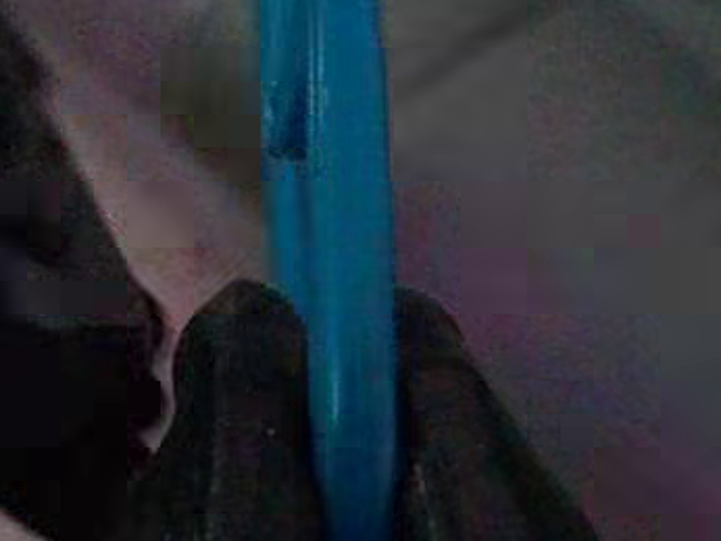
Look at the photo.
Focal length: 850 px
point x=438, y=433 camera distance:
0.07 m
depth of point x=599, y=26:
0.53 m
measured depth of point x=353, y=167:
0.07 m
